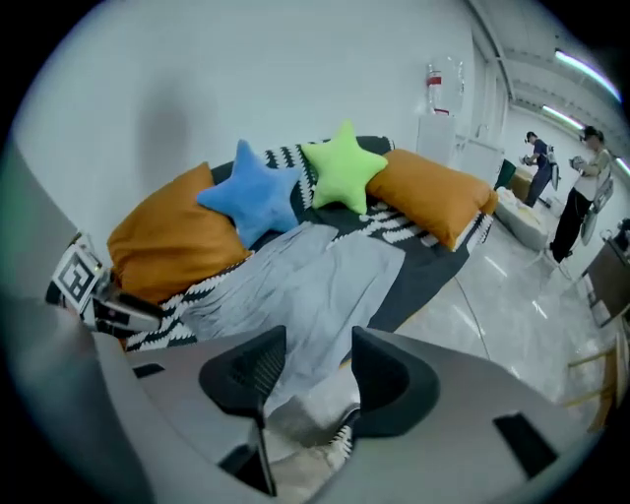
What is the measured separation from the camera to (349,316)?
0.312 meters

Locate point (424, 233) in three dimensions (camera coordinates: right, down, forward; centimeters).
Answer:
(39.1, -6.8, 47.2)

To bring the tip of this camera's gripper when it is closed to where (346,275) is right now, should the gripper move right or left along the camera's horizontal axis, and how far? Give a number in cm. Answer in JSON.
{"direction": "right", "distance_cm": 8.2}

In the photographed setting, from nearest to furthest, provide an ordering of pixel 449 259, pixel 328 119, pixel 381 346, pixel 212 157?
pixel 381 346 → pixel 449 259 → pixel 212 157 → pixel 328 119

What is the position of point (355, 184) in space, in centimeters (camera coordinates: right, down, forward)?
(14.7, -26.1, 53.2)

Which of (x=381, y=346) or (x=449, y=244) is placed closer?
(x=381, y=346)

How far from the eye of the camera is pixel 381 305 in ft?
1.068

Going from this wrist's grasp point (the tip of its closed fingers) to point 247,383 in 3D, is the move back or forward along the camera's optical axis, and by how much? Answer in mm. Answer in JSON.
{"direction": "back", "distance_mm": 51}

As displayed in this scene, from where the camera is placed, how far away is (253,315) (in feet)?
1.027

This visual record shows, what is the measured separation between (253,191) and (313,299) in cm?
36.1

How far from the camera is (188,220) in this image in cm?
37.1

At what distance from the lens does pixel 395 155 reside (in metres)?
0.564

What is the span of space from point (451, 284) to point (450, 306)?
0.509ft

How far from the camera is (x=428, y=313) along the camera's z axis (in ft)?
2.072

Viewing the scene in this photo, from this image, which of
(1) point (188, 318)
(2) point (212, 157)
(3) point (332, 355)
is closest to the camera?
(3) point (332, 355)

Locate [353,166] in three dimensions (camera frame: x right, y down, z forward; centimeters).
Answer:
(13.6, -32.1, 50.3)

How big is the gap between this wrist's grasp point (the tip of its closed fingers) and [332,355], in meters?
0.221

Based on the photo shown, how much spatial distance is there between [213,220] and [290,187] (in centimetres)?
28.8

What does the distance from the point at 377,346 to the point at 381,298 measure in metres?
0.296

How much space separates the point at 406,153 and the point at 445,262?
0.524 meters

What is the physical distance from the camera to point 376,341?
0.073m

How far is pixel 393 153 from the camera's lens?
601mm

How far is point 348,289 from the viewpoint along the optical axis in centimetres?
35.7

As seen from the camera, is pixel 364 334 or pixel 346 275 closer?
pixel 364 334

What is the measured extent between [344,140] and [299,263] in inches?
18.89

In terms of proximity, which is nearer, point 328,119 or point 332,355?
point 332,355

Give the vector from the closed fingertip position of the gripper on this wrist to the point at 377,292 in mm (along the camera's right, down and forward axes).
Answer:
(152, 45, 232)
